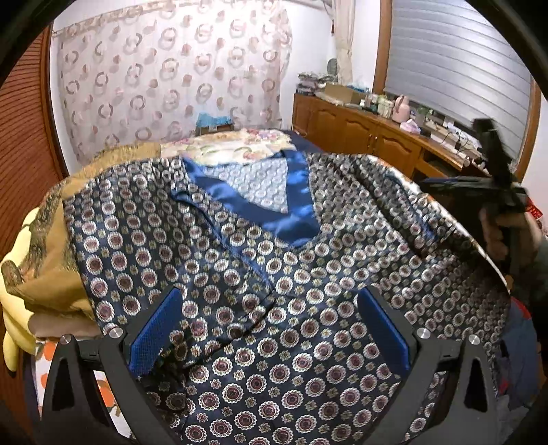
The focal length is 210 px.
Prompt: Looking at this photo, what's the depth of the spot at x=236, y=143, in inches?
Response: 44.1 in

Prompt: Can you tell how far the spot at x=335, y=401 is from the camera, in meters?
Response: 0.109 m

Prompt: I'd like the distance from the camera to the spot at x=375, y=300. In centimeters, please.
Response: 8.8 cm

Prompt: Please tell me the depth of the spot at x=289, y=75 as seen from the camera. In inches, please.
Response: 66.1 in

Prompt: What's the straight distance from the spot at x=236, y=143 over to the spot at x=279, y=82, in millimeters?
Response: 1119 mm

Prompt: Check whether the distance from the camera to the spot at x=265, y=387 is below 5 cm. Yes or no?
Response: No

